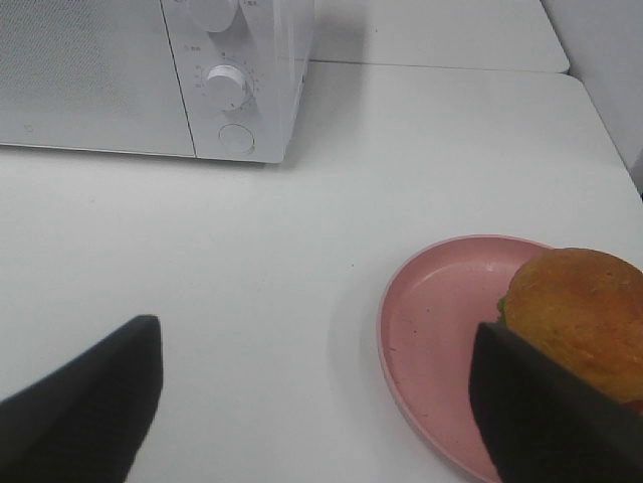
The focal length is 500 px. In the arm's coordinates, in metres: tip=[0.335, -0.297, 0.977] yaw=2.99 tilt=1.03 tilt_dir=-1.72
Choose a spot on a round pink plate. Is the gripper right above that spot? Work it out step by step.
Round pink plate: pixel (442, 322)
Spot straight below the gripper: below the image
Error right in the image ≈ 0.102 m
Error up in the image ≈ 0.136 m
Image right, in the arm's axes = (cos(yaw), sin(yaw)) = (cos(2.99), sin(2.99)) = (-0.989, 0.151)
Image up, in the arm's axes = (-sin(yaw), cos(yaw)) = (-0.151, -0.989)
Move = error right × image right + error up × image up = 0.102 × (-0.989, 0.151) + 0.136 × (-0.151, -0.989) = (-0.121, -0.119) m
Target = tip + move = (0.335, -0.297) + (-0.121, -0.119) = (0.214, -0.416) m
Length of the move = √((-0.121)² + (-0.119)²) = 0.170 m
Lined up (within 0.02 m)? 0.170 ≥ 0.02, so no
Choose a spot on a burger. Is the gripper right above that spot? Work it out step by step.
Burger: pixel (588, 313)
Spot straight below the gripper: below the image
Error right in the image ≈ 0.158 m
Error up in the image ≈ 0.090 m
Image right, in the arm's axes = (cos(yaw), sin(yaw)) = (cos(2.99), sin(2.99)) = (-0.989, 0.151)
Image up, in the arm's axes = (-sin(yaw), cos(yaw)) = (-0.151, -0.989)
Move = error right × image right + error up × image up = 0.158 × (-0.989, 0.151) + 0.090 × (-0.151, -0.989) = (-0.170, -0.065) m
Target = tip + move = (0.335, -0.297) + (-0.170, -0.065) = (0.165, -0.362) m
Length of the move = √((-0.170)² + (-0.065)²) = 0.182 m
Lined up (within 0.02 m)? 0.182 ≥ 0.02, so no
